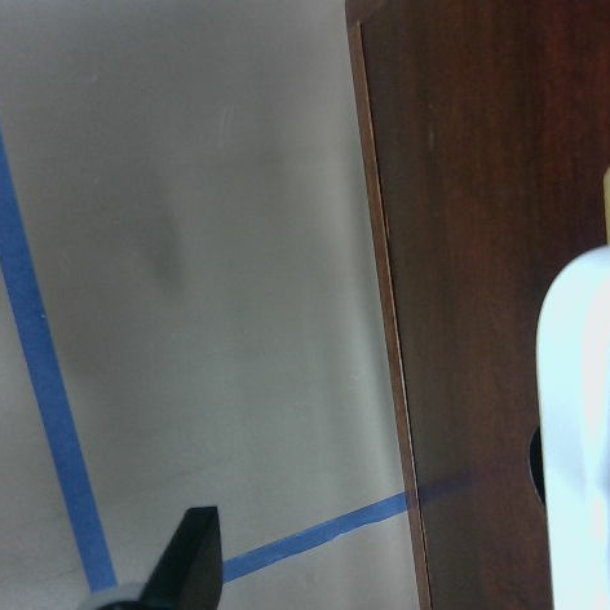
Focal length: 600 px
Per the wrist feed, pointing the jaws at the white curved handle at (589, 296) needs a move up.
In this image, the white curved handle sits on the gripper's right.
The distance from the camera to the white curved handle is twelve centimetres.
